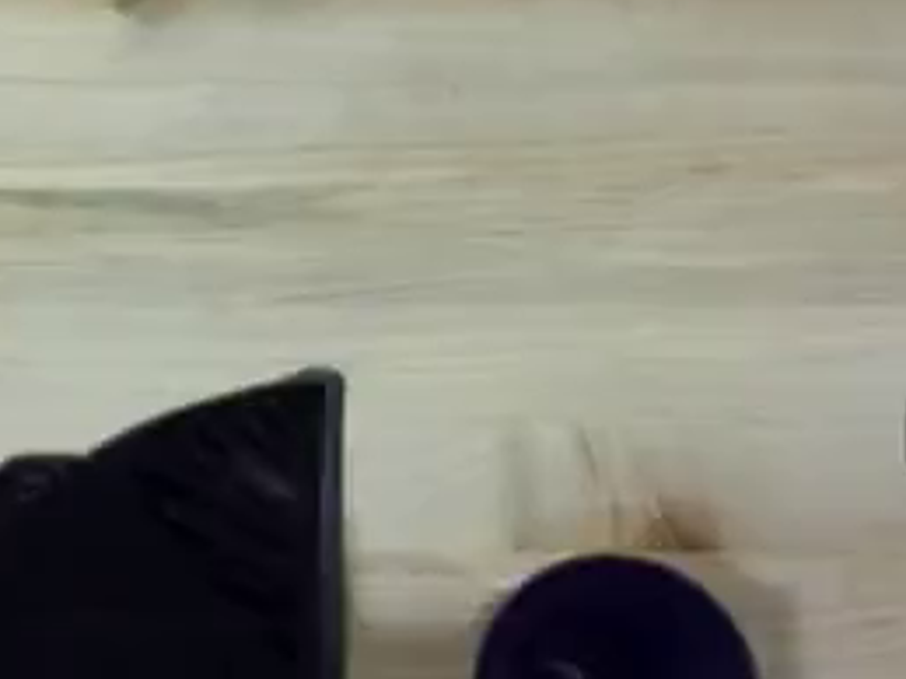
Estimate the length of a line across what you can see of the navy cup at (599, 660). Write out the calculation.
Physical size ≈ 7.2 cm
Endpoints: (477, 657), (754, 666)
Size in the image = √((754 - 477)² + (666 - 657)²) = 277 px
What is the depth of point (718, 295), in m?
0.472
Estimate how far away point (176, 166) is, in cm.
49.2
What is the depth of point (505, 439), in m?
0.456
